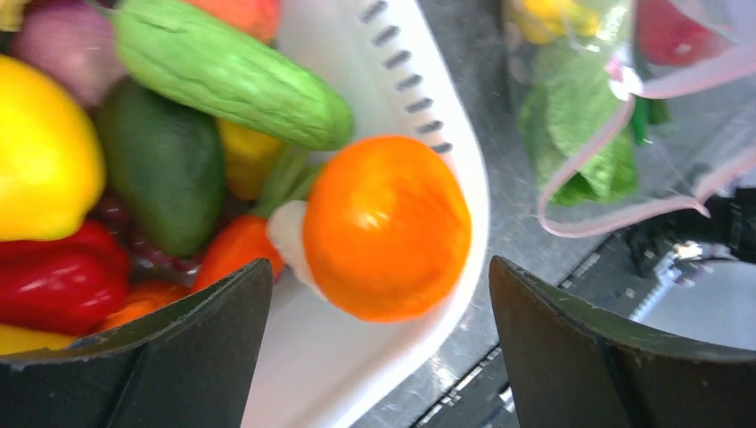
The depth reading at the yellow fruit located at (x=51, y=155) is 15.9 cm.
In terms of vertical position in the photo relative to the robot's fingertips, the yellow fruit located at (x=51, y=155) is further up.
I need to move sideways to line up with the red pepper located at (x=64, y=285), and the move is 15.1 cm to the left.
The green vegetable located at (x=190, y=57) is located 11.6 cm from the end effector's fingertips.
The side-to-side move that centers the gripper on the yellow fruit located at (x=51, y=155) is 13.7 cm to the left.
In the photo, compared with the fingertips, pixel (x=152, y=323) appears lower.
